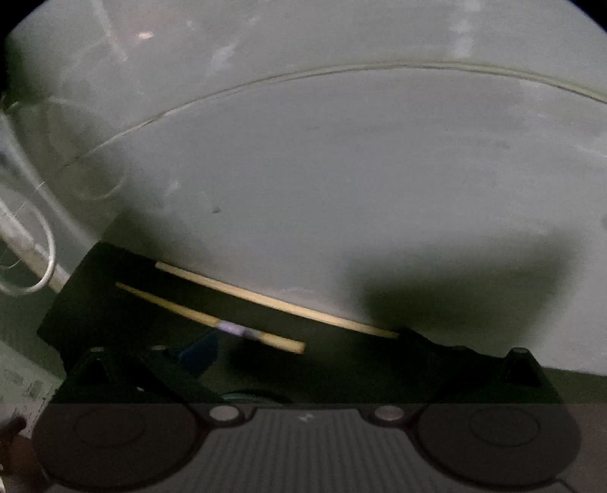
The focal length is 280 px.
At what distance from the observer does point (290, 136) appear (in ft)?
0.38

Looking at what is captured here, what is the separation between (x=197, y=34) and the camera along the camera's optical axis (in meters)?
0.08

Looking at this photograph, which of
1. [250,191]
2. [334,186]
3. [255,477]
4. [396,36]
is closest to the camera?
[255,477]

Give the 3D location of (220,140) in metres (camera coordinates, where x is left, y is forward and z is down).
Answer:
(0.045, 0.132, -0.063)

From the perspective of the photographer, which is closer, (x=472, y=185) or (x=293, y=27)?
(x=293, y=27)

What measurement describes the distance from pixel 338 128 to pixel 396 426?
0.333ft

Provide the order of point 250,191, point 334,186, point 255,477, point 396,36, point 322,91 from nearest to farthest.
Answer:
point 255,477
point 396,36
point 322,91
point 334,186
point 250,191

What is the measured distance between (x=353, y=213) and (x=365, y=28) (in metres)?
0.08

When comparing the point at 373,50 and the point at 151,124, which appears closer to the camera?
the point at 373,50

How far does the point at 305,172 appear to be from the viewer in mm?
126

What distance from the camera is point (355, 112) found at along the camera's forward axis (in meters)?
0.09

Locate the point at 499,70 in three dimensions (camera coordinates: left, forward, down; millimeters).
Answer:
(-58, 56, -58)

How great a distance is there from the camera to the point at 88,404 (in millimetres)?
46

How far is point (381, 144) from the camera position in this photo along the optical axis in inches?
3.91

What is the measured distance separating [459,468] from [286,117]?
12.7cm

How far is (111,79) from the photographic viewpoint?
119mm

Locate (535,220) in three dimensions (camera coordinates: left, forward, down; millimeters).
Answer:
(-94, 87, -17)

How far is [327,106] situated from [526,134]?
0.07 m

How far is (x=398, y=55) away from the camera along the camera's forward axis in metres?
0.07

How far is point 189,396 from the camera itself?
63mm

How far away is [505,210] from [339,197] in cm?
7.5

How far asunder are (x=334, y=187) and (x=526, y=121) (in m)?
0.09

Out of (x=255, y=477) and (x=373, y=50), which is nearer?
(x=255, y=477)
